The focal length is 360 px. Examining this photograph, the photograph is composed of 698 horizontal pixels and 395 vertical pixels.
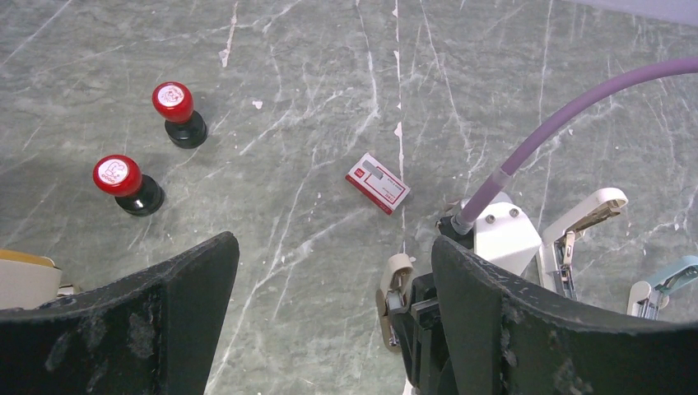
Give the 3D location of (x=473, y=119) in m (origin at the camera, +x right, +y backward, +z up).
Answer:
(0.172, -0.484, 0.109)

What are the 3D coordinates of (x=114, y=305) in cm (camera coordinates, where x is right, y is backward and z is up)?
(-4.9, -7.4, -2.2)

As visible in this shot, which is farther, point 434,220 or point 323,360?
point 434,220

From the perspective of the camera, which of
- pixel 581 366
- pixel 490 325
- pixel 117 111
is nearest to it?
pixel 581 366

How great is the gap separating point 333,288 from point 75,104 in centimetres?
35.1

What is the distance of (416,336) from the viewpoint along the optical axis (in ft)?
0.861

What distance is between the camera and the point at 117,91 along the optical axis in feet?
1.323

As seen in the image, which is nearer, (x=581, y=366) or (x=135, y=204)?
(x=581, y=366)

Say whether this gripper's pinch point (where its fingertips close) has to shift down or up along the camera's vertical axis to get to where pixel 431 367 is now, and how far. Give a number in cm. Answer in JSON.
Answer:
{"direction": "down", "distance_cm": 10.0}

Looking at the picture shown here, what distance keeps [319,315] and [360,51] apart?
345mm

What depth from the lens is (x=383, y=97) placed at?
468 mm

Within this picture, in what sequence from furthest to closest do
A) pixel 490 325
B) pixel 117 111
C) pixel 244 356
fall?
pixel 117 111
pixel 244 356
pixel 490 325

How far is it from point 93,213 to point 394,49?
1.371 feet

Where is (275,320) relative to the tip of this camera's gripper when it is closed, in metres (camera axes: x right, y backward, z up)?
(-0.068, -0.212, -0.106)

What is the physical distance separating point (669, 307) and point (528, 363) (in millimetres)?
548

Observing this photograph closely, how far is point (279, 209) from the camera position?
1.303 feet

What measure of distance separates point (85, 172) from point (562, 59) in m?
0.668

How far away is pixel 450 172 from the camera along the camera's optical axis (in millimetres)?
452

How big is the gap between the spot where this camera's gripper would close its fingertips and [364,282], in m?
0.253

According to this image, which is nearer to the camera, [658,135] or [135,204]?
[135,204]

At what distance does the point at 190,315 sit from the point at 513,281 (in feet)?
0.301

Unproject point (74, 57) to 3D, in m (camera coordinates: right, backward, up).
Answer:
(-0.317, -0.406, 0.165)

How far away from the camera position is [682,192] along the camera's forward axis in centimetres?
51.5

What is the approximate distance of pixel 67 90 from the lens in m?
0.393

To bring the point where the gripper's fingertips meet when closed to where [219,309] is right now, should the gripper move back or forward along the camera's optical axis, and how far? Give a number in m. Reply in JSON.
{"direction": "back", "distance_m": 0.022}

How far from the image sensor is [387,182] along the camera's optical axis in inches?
16.26

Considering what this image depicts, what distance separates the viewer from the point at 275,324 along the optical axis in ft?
1.181
